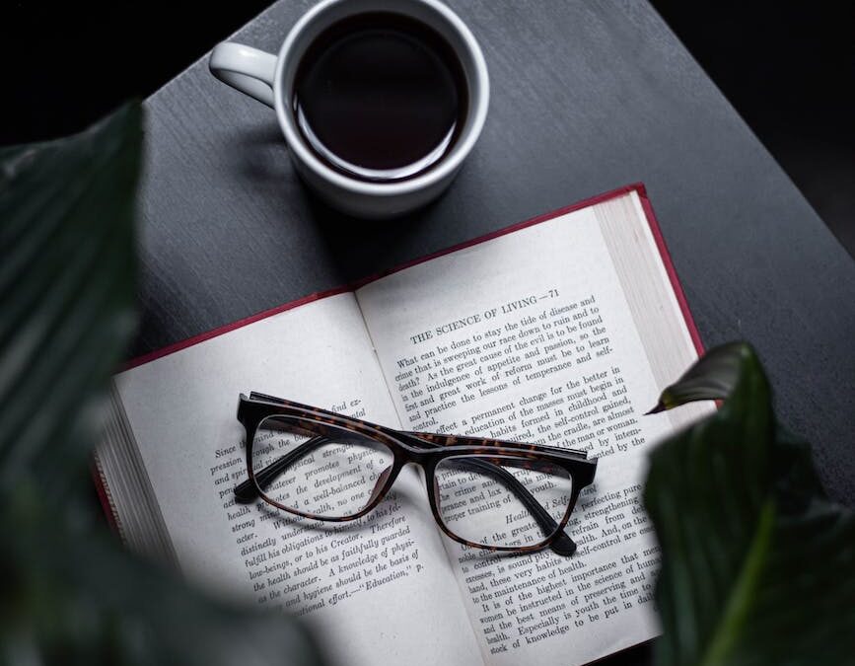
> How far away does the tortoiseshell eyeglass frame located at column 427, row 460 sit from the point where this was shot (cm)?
about 46.6 centimetres
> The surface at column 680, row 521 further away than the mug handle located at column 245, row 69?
no
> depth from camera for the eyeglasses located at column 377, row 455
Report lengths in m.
about 0.475 metres
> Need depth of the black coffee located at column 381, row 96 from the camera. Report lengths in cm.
about 45.7 centimetres
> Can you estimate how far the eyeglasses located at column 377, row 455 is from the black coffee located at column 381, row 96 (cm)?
about 14.1 centimetres
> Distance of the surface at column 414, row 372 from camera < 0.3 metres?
no
